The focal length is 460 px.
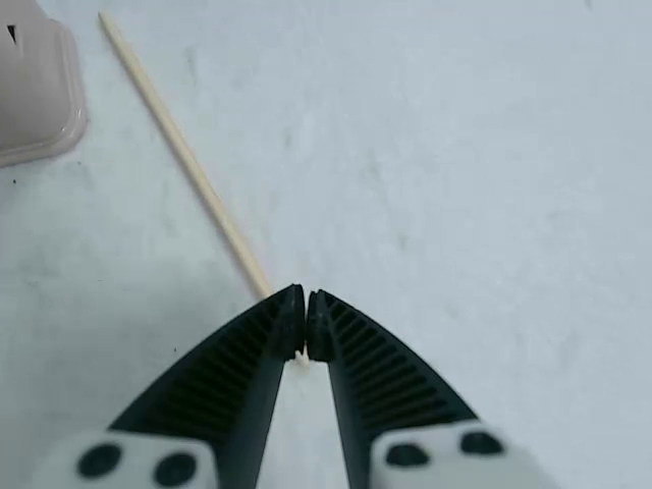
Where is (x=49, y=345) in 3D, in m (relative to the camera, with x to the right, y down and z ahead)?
(-0.108, 0.043, 0.185)

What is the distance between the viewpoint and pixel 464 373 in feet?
0.602

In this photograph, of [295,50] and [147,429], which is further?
[295,50]

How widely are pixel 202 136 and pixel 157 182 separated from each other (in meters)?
0.029

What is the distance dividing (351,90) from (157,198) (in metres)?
0.100

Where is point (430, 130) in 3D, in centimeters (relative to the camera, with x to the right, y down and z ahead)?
(5.0, -4.8, 21.0)

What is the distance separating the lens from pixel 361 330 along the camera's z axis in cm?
11.3

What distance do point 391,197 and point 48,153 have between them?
150 millimetres

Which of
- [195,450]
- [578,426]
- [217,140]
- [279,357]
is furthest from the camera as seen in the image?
[217,140]

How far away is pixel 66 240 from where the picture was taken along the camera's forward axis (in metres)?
0.196

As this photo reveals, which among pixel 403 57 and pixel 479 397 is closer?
pixel 479 397

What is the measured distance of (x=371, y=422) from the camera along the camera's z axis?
0.085 m

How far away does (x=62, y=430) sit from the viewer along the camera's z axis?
0.582 feet

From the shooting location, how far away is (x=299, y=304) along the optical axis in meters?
0.128

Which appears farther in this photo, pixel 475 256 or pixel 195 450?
pixel 475 256

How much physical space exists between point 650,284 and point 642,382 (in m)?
0.040

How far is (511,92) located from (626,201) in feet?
0.227

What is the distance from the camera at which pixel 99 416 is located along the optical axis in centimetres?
17.9

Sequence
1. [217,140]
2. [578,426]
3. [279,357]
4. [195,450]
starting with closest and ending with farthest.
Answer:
[195,450], [279,357], [578,426], [217,140]

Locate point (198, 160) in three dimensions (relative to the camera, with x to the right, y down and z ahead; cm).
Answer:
(-5.4, -3.4, 20.5)

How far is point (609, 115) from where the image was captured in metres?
0.212

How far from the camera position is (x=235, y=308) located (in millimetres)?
189

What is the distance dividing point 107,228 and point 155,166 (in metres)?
0.033
